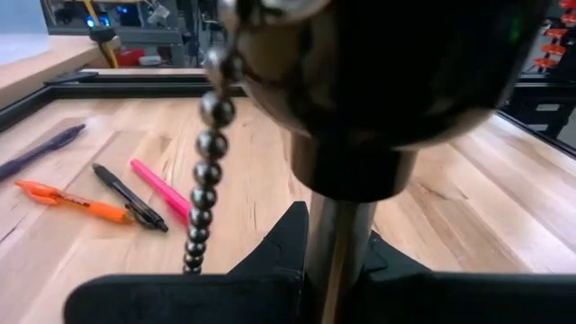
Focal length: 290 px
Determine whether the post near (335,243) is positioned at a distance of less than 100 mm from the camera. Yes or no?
Yes
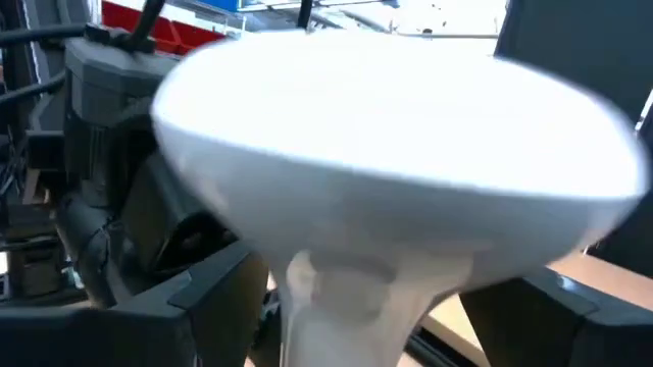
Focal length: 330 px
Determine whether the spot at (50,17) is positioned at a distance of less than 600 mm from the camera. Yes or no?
Yes
